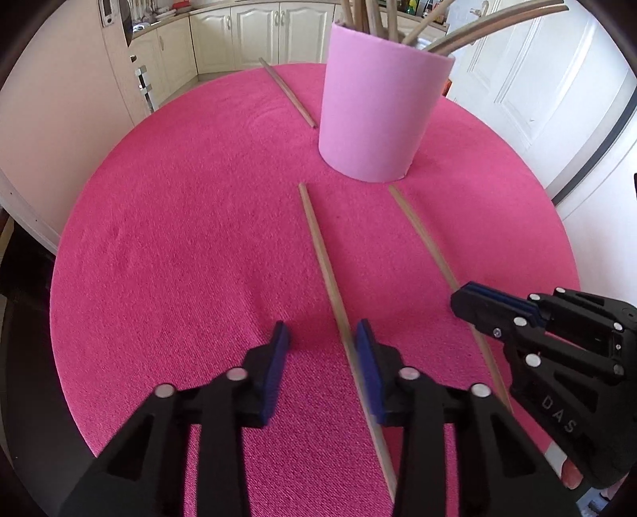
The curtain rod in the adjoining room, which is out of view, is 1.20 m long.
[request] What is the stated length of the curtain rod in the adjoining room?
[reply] 1.20 m
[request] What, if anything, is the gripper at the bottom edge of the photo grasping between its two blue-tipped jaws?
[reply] The jaws are open and do not appear to be grasping anything.
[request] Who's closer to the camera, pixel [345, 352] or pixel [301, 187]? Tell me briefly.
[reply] Pixel [345, 352] is closer to the camera.
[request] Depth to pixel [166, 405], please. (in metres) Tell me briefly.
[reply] It's 0.056 m away.
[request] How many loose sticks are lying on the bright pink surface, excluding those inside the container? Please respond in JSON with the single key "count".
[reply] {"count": 3}
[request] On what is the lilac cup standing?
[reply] The cup is standing on a round surface with a bright pink covering.
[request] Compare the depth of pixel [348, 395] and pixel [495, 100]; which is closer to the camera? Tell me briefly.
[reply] Pretty sure it's pixel [348, 395].
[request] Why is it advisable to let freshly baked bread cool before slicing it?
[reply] Cooling allows the crumb to set, so that the bread slices cleanly and does not become gummy.
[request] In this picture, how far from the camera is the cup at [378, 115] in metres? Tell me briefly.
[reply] Roughly 0.126 m.
